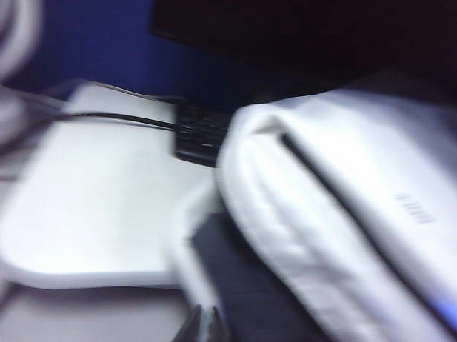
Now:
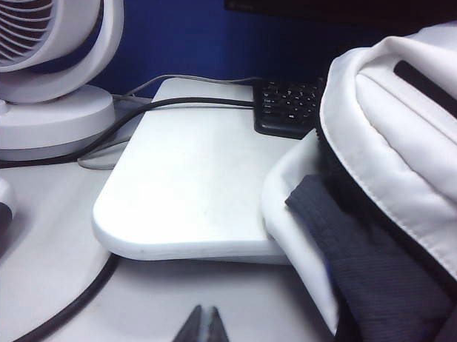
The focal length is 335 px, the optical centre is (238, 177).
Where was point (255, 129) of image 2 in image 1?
[172, 154]
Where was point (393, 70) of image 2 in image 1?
[279, 140]
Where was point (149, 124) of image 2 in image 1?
[60, 141]
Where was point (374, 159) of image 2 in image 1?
[258, 213]
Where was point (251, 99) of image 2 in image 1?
[170, 120]
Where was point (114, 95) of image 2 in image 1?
[24, 96]
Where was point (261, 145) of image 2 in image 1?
[176, 171]
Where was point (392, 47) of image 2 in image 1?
[277, 122]
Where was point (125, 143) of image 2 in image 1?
[32, 155]
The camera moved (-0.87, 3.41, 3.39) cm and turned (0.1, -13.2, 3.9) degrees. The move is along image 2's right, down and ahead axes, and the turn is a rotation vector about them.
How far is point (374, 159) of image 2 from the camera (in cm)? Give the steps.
In image 1: (258, 213)
Lens distortion: small
With the camera's turn undone = (258, 213) rotated by (-0.1, 13.2, -3.9) degrees = (341, 211)
Disparity in y = 211 − 159 = 52 px
Pixels from centre = 211 − 177 = 34 px
Depth = (focal length × move down − pixels from centre × move ahead) ÷ disparity = (335 × 3.41 − 34 × 3.39) ÷ 52 = (1142.35 − 115.26) ÷ 52 = 1027.09 ÷ 52 = 19.8 cm
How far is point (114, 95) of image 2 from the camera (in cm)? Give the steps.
In image 1: (24, 96)
Lens distortion: small
With the camera's turn undone = (24, 96) rotated by (-0.1, 13.2, -3.9) degrees = (116, 116)
Disparity in y = 116 − 95 = 21 px
Pixels from centre = 116 − 177 = -61 px
Depth = (focal length × move down − pixels from centre × move ahead) ÷ disparity = (335 × 3.41 − (-61) × 3.39) ÷ 21 = (1142.35 − (-206.79)) ÷ 21 = 1349.14 ÷ 21 = 64.2 cm
